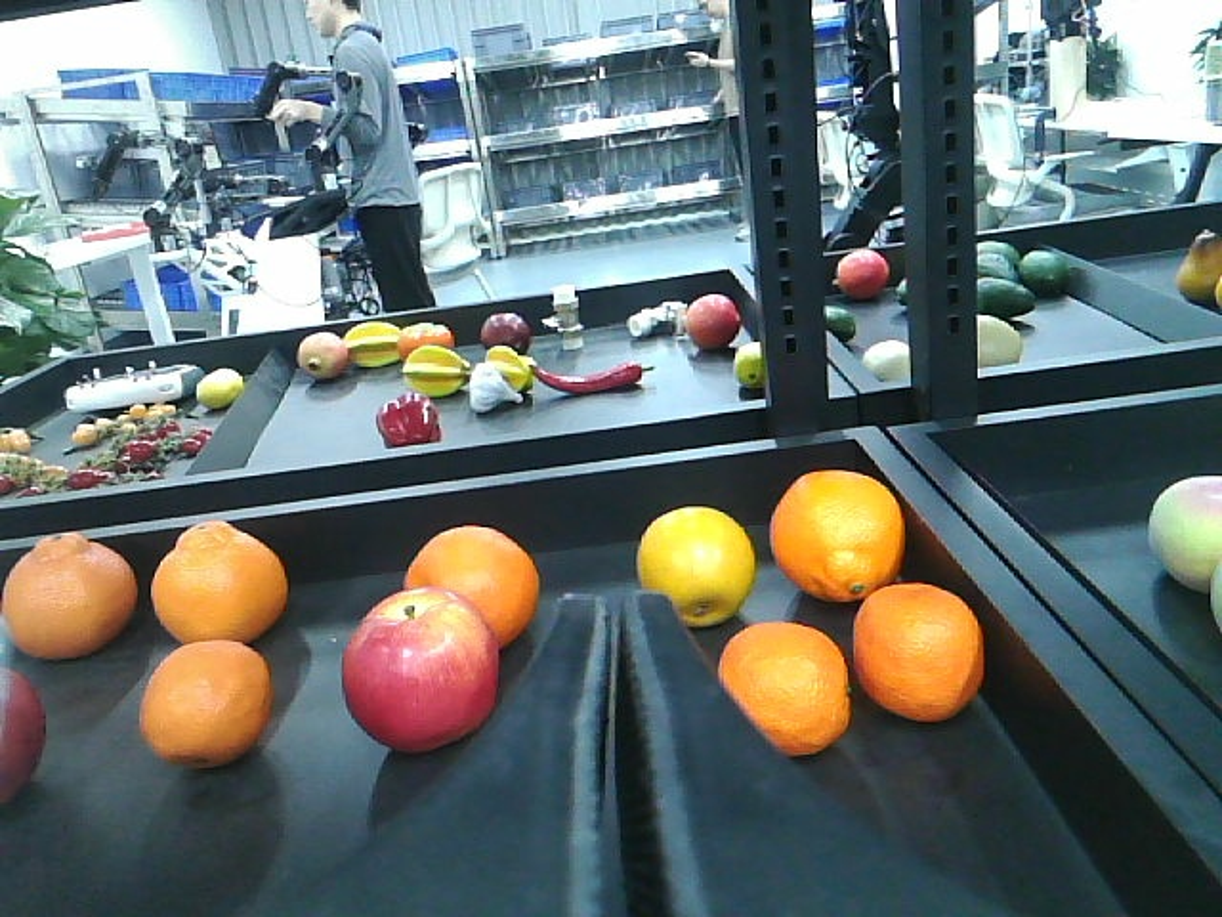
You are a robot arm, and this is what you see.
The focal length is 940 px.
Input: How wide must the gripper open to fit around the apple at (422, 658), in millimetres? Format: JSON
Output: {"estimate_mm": 93}
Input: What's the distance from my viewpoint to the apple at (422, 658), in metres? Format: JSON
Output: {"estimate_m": 0.560}
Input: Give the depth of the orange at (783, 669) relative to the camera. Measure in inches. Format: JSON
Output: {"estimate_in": 20.4}
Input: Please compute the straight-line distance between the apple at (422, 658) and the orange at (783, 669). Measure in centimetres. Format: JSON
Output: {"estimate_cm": 21.0}
